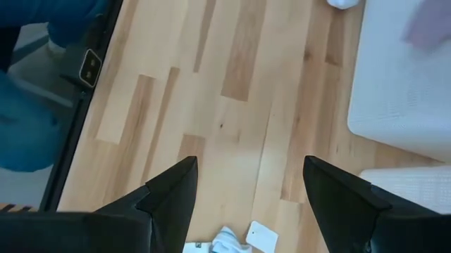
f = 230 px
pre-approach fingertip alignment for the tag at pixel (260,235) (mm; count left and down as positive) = -43, 235
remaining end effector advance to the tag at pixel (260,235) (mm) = 183
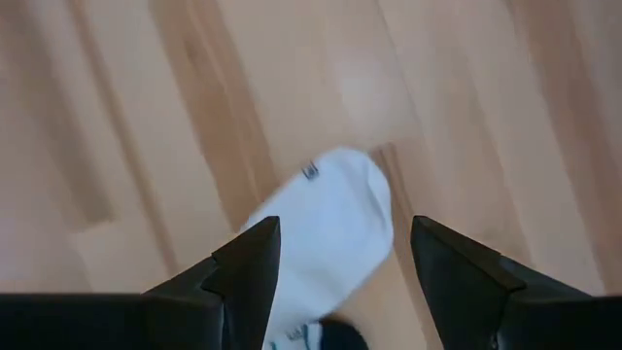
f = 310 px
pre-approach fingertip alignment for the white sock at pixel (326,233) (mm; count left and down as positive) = 2, 45
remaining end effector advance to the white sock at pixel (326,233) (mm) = 72
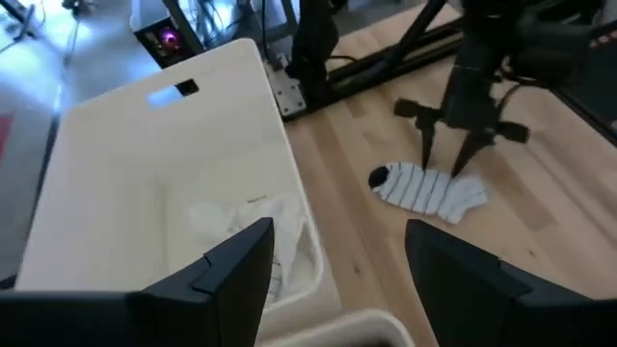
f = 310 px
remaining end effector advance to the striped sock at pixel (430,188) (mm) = 355
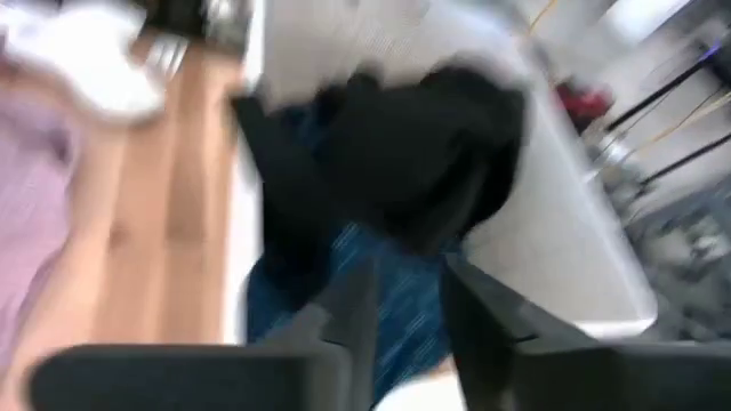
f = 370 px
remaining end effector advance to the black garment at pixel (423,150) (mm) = 135
